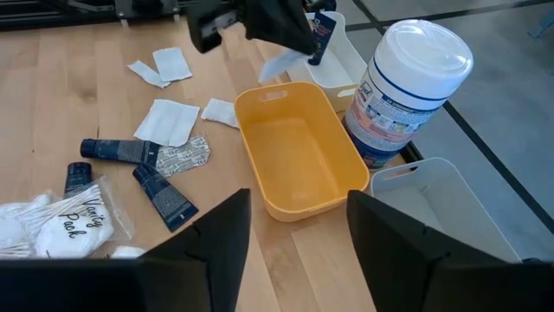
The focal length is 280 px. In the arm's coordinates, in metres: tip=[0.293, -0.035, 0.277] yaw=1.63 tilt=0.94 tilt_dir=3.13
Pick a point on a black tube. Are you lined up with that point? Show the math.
Black tube: pixel (176, 209)
Where the gripper would land, going straight down: (261, 294)
Error right in the picture ≈ -0.122 m
Error up in the picture ≈ 0.103 m
Picture right, in the arm's axes = (cos(yaw), sin(yaw)) = (cos(1.63), sin(1.63)) = (-0.059, 0.998)
Picture up, in the arm's axes = (-sin(yaw), cos(yaw)) = (-0.998, -0.059)
Move = error right × picture right + error up × picture up = -0.122 × (-0.059, 0.998) + 0.103 × (-0.998, -0.059) = (-0.096, -0.128) m
Goal = tip + move = (0.293, -0.035) + (-0.096, -0.128) = (0.197, -0.163) m
Length of the move = √((-0.096)² + (-0.128)²) = 0.160 m
Lined up (within 0.02 m)? 0.160 ≥ 0.02, so no
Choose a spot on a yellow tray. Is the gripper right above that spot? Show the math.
Yellow tray: pixel (308, 165)
Where the gripper would land, going straight down: (261, 294)
Error right in the picture ≈ 0.071 m
Error up in the picture ≈ 0.190 m
Picture right, in the arm's axes = (cos(yaw), sin(yaw)) = (cos(1.63), sin(1.63)) = (-0.059, 0.998)
Picture up, in the arm's axes = (-sin(yaw), cos(yaw)) = (-0.998, -0.059)
Move = error right × picture right + error up × picture up = 0.071 × (-0.059, 0.998) + 0.190 × (-0.998, -0.059) = (-0.194, 0.060) m
Goal = tip + move = (0.293, -0.035) + (-0.194, 0.060) = (0.099, 0.025) m
Length of the move = √((-0.194)² + 0.060²) = 0.203 m
Lined up (within 0.02 m)? 0.203 ≥ 0.02, so no
